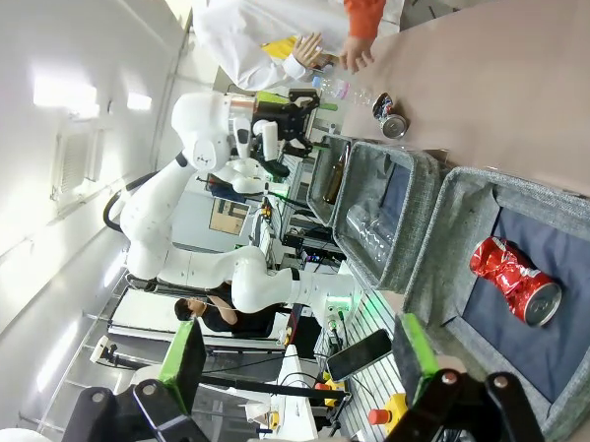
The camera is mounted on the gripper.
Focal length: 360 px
Query: Measure how much further back the spot at pixel (x=357, y=235) is relative to the spot at pixel (x=543, y=273).
Result: 49.1 cm
Query: Length of the straight line joining the spot at pixel (x=295, y=245) and the spot at pixel (x=376, y=326)?
Result: 176.9 cm
Query: How far from the camera would you say the spot at pixel (x=295, y=245) is?
Result: 271.3 cm
Query: Guess how far the spot at pixel (x=512, y=152) is from the lens.
Result: 41.4 cm
Query: From where this photo was taken, how far away is the spot at pixel (x=34, y=196)?
Result: 227.2 cm
Query: I'd like to know the distance between the spot at pixel (x=375, y=244) and the spot at pixel (x=34, y=196).
Result: 271.0 cm
Query: Would you say the spot at pixel (x=375, y=244) sits under 46 cm away from the camera? True or false?
Result: false
Query: how far apart the spot at pixel (x=543, y=273) and the spot at pixel (x=512, y=152)
Result: 18.9 cm
